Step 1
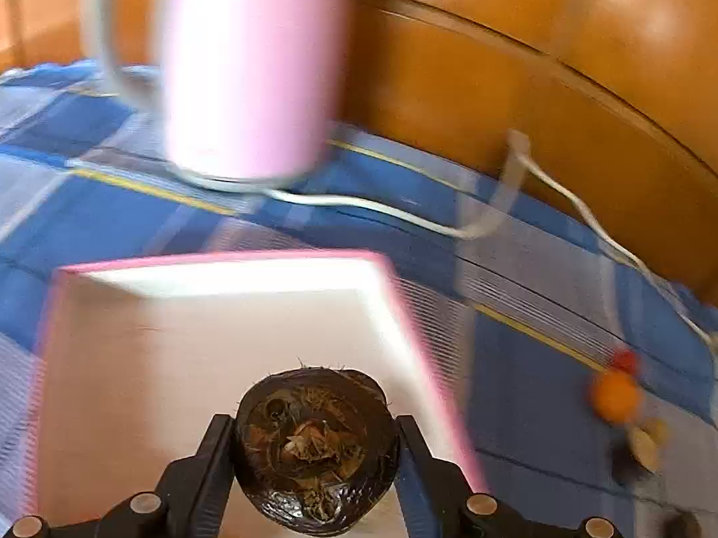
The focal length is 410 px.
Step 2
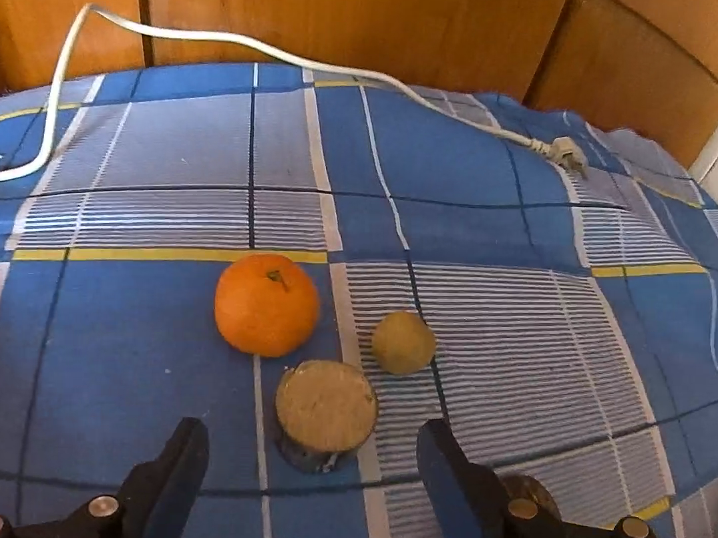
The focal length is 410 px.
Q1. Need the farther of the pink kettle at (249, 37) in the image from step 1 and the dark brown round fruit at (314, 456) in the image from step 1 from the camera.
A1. The pink kettle

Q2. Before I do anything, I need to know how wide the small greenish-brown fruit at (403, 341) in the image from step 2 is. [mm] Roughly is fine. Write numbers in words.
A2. Twenty-six millimetres

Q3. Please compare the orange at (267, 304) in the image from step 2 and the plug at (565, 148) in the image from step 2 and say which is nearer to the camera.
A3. The orange

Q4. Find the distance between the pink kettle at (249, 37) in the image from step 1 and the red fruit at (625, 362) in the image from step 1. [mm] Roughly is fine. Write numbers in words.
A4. Three hundred sixty-four millimetres

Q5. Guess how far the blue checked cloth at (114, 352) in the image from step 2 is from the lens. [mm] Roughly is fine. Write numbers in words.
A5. One hundred fifty-three millimetres

